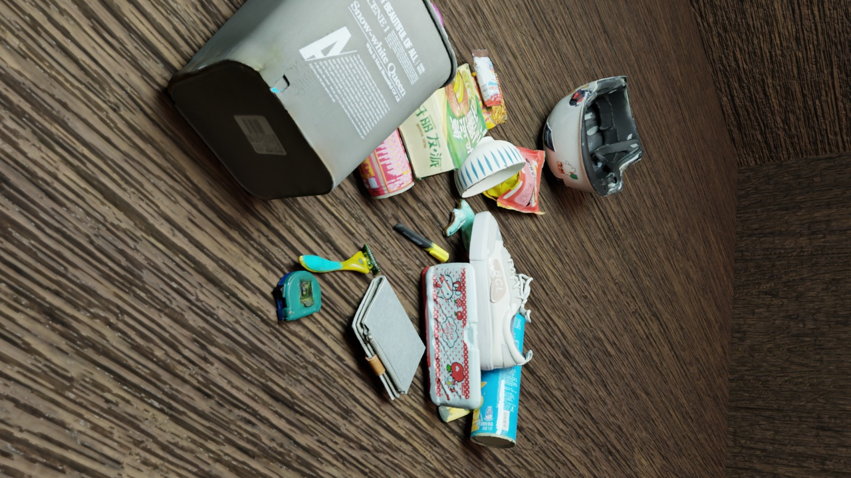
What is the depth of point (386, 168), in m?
0.761
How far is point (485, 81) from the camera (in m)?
0.989
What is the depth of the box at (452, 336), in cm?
88.0
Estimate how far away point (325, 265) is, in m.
0.724
